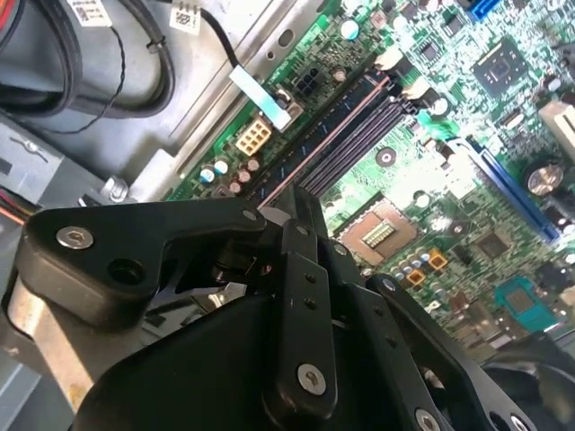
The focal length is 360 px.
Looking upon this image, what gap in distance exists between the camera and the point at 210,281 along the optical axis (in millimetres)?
104

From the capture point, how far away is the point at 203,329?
0.071 m

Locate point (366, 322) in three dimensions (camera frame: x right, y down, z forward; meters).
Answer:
(0.019, 0.026, 0.084)

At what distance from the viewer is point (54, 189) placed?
0.186 metres

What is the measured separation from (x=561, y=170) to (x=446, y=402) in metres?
0.187

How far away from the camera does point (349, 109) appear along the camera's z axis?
16.6 centimetres

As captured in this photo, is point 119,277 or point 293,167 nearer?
point 119,277

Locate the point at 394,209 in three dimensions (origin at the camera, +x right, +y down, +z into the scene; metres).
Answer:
(0.068, -0.003, 0.224)

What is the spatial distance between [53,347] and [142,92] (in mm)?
171

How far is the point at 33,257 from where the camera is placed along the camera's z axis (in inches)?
2.49

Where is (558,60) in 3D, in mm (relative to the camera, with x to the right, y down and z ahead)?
(140, -80, 181)

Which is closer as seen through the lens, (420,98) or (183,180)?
(420,98)

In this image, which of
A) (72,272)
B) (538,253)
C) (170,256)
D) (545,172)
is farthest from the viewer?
(538,253)

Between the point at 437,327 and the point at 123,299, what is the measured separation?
86mm

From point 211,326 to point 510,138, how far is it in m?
0.205

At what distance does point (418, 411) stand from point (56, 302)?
0.229ft

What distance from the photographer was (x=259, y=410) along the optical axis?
61 mm

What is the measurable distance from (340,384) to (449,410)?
0.034 m

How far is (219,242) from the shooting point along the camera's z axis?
3.91 inches

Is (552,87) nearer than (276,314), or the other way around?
(276,314)

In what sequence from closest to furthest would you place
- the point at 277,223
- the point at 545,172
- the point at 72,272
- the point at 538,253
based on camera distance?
the point at 72,272 < the point at 277,223 < the point at 545,172 < the point at 538,253

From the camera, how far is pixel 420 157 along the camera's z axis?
0.208m

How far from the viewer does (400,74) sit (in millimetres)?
167
